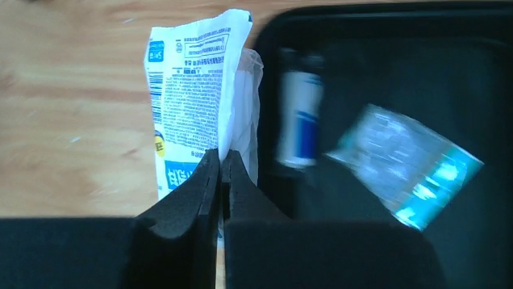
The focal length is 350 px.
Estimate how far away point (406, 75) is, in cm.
30.9
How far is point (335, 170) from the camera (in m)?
0.322
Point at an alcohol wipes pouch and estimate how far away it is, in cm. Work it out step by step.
Location: (413, 167)
Edge pixels: (358, 121), (449, 199)
Size in the image = √((449 - 358)² + (199 - 121)²) = 120 px
Physical size ≈ 9.8 cm
Depth = focal length × physical size / size in the image = 350 × 9.8 / 120 = 28.6 cm
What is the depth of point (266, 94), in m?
0.298
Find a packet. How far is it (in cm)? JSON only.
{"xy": [204, 72], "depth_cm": 15.6}
